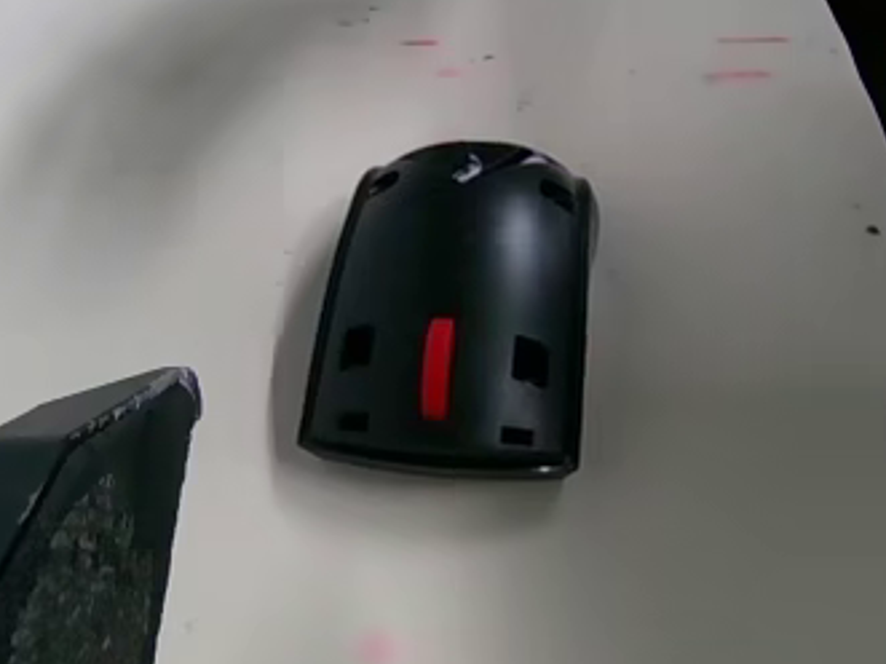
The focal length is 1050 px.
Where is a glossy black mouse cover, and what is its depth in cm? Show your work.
Position in the image: (451, 330)
Endpoints: (324, 297), (585, 317)
Span in pixels = sqrt((585 - 324)^2 + (317 - 297)^2) = 262 px
True span: about 5.7 cm
Distance from the camera = focal length * true span / span in pixels = 1050 * 5.7 / 262 = 22.8 cm
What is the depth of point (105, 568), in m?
0.077
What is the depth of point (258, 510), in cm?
21.8
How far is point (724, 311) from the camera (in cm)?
25.2
